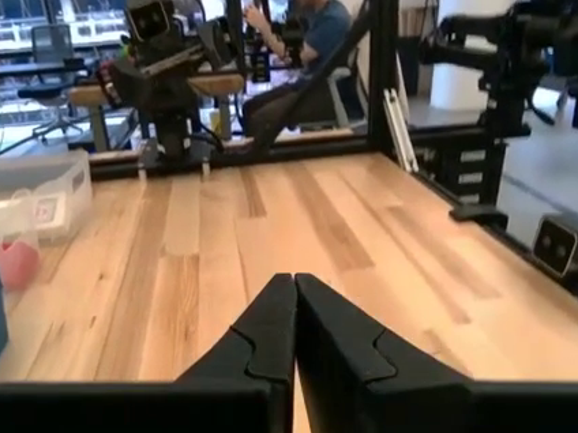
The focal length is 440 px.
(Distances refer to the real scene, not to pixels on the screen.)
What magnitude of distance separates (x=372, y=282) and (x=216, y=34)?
0.350 meters

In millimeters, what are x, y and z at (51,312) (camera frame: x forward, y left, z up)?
(395, 222, -90)

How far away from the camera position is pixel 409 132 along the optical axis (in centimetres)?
82.8

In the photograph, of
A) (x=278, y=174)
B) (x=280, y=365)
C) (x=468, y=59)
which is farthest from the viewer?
(x=468, y=59)

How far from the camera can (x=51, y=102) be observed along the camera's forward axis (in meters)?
4.179

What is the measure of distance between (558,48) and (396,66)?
9.09 inches

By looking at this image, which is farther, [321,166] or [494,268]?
[321,166]

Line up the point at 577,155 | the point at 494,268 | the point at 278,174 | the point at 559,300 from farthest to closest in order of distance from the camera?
1. the point at 577,155
2. the point at 278,174
3. the point at 494,268
4. the point at 559,300

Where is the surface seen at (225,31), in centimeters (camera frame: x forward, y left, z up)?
(55.6, 8.2, 23.5)

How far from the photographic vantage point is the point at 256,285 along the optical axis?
0.425m

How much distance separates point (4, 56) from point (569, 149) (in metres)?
4.927

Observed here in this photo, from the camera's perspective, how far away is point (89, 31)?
157.94 inches

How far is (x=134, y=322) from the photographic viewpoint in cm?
37.9

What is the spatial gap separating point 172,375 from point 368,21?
611 mm

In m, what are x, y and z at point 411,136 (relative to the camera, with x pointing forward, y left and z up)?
(0.811, -0.217, 0.143)

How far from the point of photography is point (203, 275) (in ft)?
1.456

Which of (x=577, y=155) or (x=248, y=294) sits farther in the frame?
(x=577, y=155)

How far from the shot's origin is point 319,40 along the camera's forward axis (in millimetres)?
1966

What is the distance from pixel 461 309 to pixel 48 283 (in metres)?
0.398

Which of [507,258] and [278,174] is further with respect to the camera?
[278,174]

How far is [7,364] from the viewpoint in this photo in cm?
33.1

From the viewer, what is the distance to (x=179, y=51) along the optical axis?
56.1cm

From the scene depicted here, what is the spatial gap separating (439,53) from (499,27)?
0.108m
